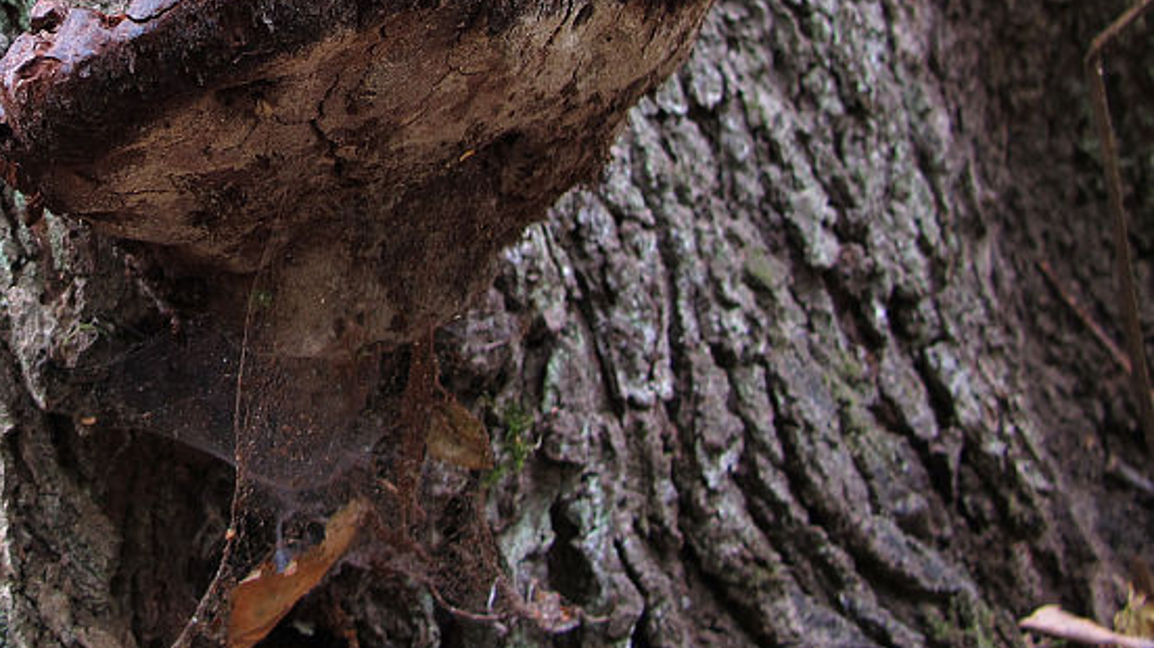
[INFO] distant one of the spot at pixel (941,373), the dry brown leaf at (287,584): The spot at pixel (941,373).
[INFO] camera depth of the cobweb on fungus: 44.9 cm.
[INFO] the spot at pixel (465,550)/the spot at pixel (674,191) farther from lens: The spot at pixel (674,191).
[INFO] point-to-point distance the dry brown leaf at (287,584)–the cobweb on fungus at (304,450): 3.5 cm.
